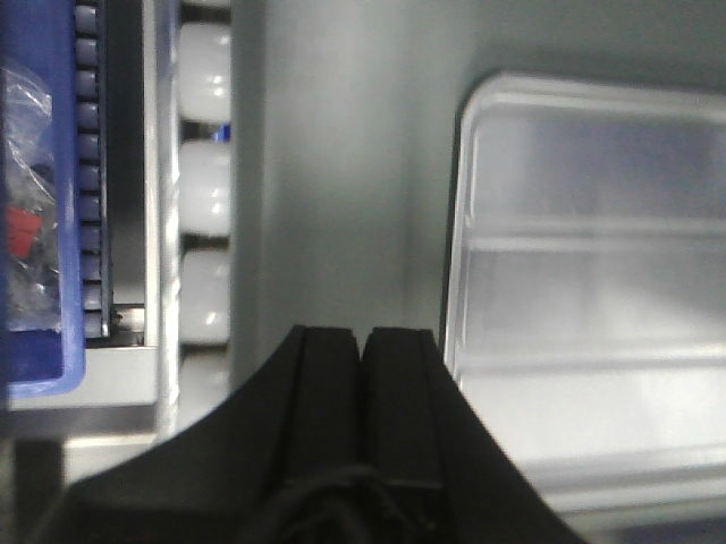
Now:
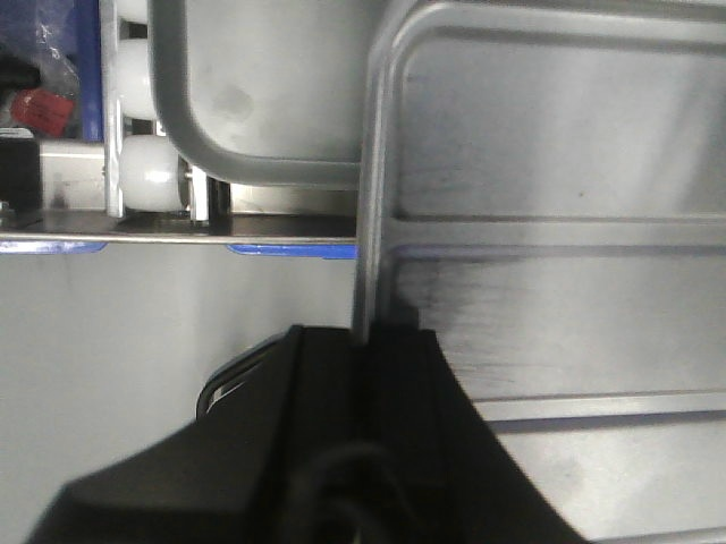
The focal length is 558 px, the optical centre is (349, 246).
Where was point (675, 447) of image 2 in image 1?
[640, 418]
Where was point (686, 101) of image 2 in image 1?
[634, 183]
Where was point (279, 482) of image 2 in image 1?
on the gripper
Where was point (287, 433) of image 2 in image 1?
on the gripper
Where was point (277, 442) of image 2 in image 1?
on the gripper
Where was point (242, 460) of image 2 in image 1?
on the gripper
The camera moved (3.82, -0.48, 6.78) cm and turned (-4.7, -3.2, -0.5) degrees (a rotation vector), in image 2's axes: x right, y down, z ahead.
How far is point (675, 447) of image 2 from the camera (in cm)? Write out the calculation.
In image 1: (640, 418)
Lens distortion: small
Without the rotation = (640, 418) rotated by (4.7, 3.2, 0.5) degrees = (672, 376)
Disparity in y = 376 - 447 = -71 px
Pixels from centre = 376 - 246 = 130 px
Depth = (focal length * move down - pixels from centre * move ahead) / disparity = (558 * (-0.48) - 130 * 6.78) / (-71) = (-267.84 - 881.4) / (-71) = -1149.24 / (-71) = 16.2 cm
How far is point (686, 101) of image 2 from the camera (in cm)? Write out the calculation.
In image 1: (634, 183)
Lens distortion: small
Without the rotation = (634, 183) rotated by (4.7, 3.2, 0.5) degrees = (679, 136)
Disparity in y = 136 - 101 = 35 px
Pixels from centre = 136 - 246 = -110 px
Depth = (focal length * move down - pixels from centre * move ahead) / disparity = (558 * (-0.48) - (-110) * 6.78) / 35 = (-267.84 - (-745.8)) / 35 = 477.96 / 35 = 13.7 cm
